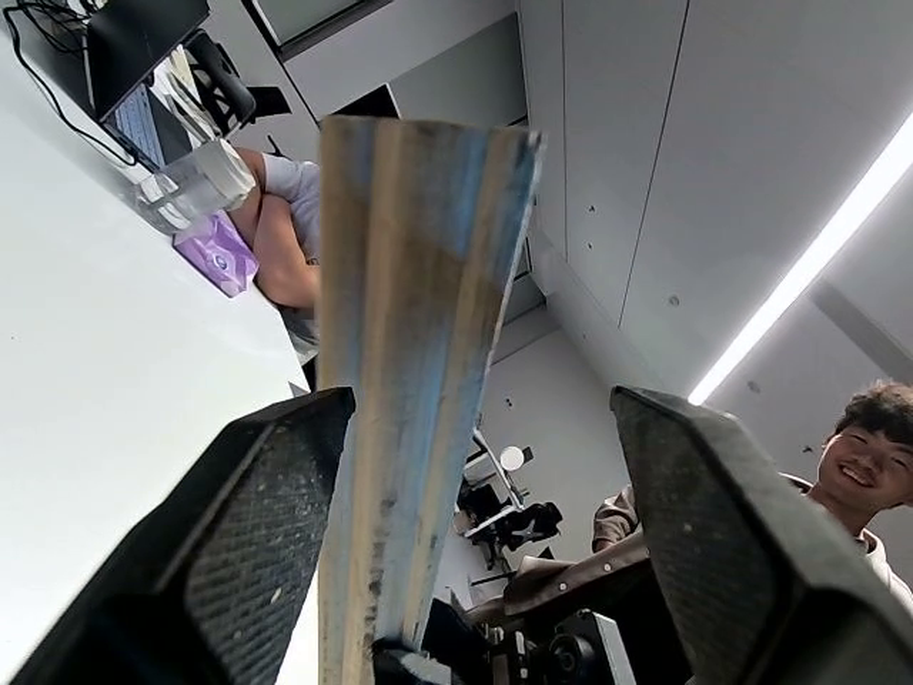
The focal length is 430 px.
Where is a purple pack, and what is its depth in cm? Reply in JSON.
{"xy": [214, 246], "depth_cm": 69.8}
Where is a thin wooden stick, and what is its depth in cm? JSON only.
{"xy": [425, 200], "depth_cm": 8.0}
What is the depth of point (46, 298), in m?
0.391
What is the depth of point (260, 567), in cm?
6.4
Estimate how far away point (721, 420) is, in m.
0.068
